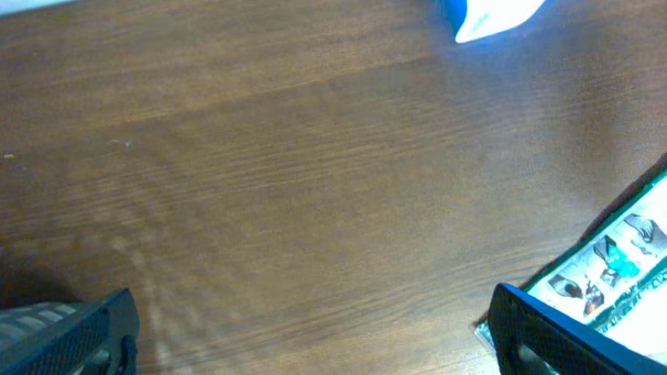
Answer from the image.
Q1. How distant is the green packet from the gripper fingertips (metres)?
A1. approximately 0.44 meters

